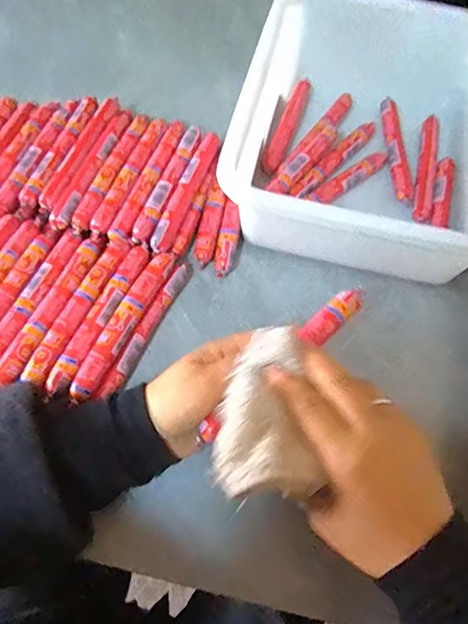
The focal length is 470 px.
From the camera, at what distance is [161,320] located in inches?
17.04

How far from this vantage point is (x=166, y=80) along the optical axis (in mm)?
605

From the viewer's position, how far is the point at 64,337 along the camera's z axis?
0.388 m

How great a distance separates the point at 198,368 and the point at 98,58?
48.3 cm

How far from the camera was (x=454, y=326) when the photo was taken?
436 mm

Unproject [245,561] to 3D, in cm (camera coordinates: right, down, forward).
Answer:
(0.9, 19.0, 35.7)

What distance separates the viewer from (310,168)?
491 mm

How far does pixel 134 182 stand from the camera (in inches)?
18.27

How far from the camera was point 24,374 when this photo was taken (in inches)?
14.61

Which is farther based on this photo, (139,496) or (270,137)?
(270,137)

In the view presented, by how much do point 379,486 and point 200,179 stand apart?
335 millimetres

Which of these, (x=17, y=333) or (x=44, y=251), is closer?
(x=17, y=333)

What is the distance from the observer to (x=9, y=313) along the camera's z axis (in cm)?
39.4

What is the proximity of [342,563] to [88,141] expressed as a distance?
455 millimetres

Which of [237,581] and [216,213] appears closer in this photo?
[237,581]

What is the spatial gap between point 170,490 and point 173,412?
85 millimetres

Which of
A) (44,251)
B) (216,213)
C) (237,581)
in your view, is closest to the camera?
(237,581)

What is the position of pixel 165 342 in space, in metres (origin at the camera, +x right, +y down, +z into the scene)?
(-0.062, 0.028, 0.426)

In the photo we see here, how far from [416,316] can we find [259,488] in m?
0.269

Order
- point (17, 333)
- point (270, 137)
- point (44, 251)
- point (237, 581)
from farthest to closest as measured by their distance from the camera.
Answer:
point (270, 137)
point (44, 251)
point (17, 333)
point (237, 581)

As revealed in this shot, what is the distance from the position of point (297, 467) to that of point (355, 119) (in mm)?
481

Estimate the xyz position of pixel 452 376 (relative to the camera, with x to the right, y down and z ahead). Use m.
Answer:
(0.196, 0.057, 0.421)

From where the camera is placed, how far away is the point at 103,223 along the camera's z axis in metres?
0.445
